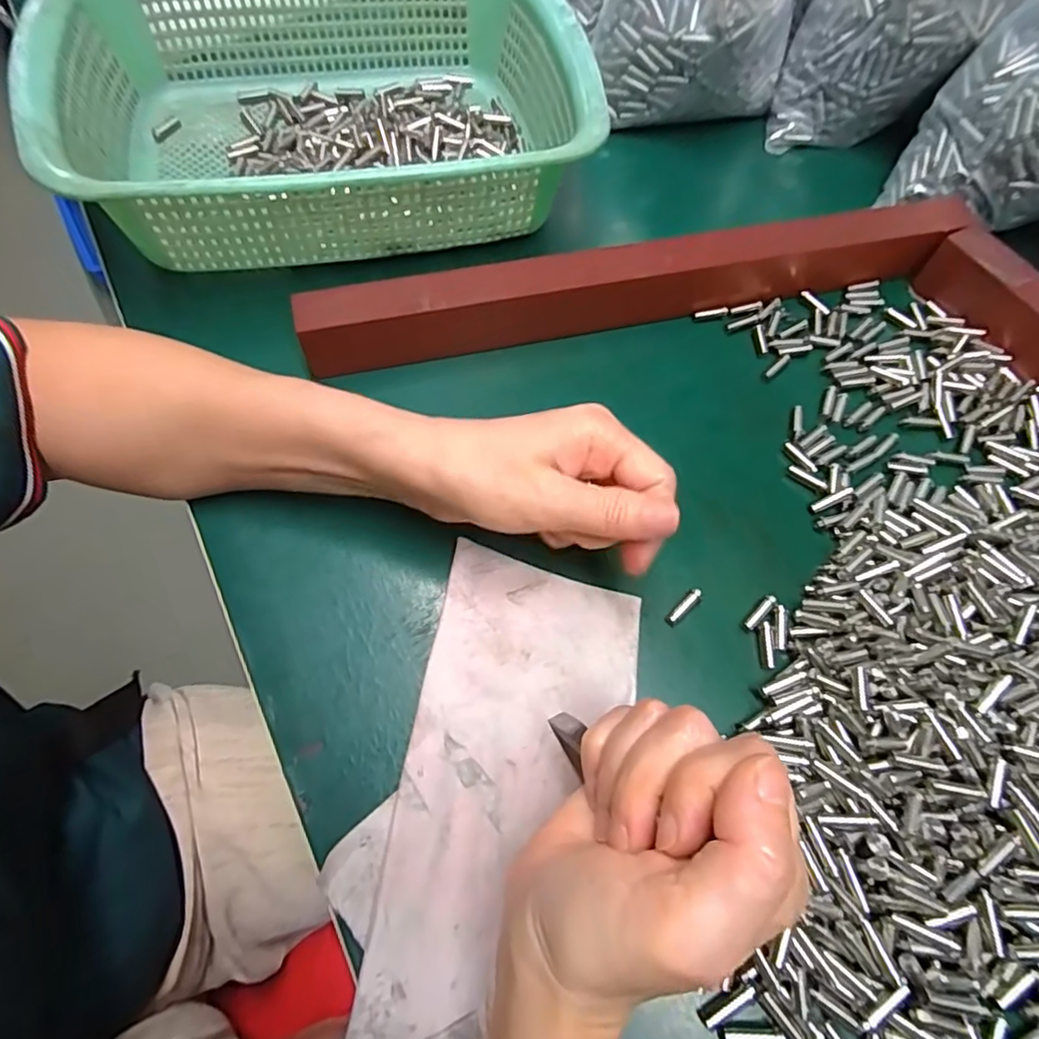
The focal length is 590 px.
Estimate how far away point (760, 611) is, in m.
0.271
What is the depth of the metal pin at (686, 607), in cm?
27.4
